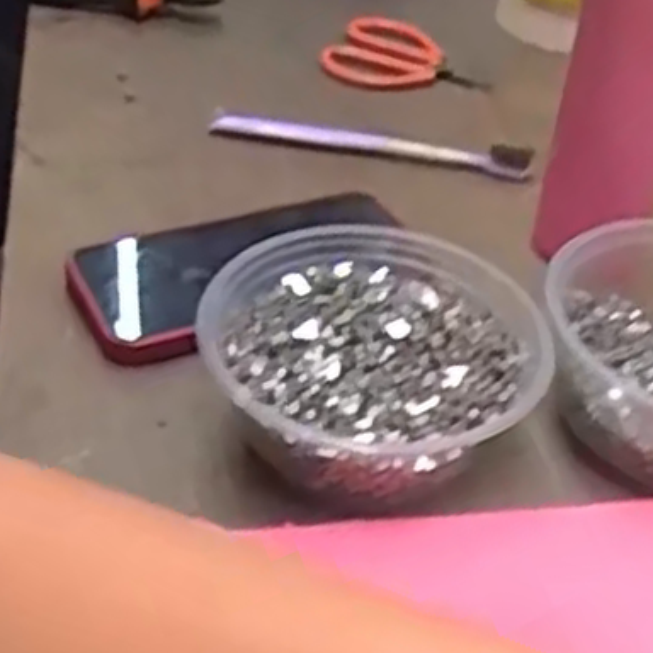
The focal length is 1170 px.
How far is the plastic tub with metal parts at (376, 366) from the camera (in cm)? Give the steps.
Edge pixels: (199, 355), (556, 355)
Actual span across the line of sight ≈ 14.7 cm
Apparent span = 556 − 199 = 357 px
Depth = focal length × actual span ÷ apparent span = 1170 × 14.7 ÷ 357 = 48.2 cm
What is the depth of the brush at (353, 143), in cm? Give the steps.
Edge pixels: (210, 120), (530, 166)
Actual span across the line of sight ≈ 19.0 cm
Apparent span = √((530 − 210)² + (166 − 120)²) = 323 px
Depth = focal length × actual span ÷ apparent span = 1170 × 19.0 ÷ 323 = 68.8 cm
